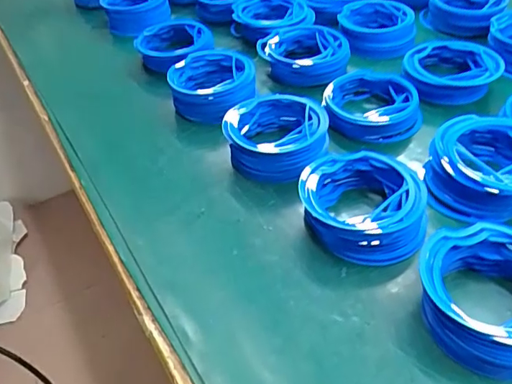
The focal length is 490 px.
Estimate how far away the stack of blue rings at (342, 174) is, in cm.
41.5
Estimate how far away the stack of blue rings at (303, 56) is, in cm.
60.2
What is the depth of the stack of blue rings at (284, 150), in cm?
49.1
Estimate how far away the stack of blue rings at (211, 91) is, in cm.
57.1
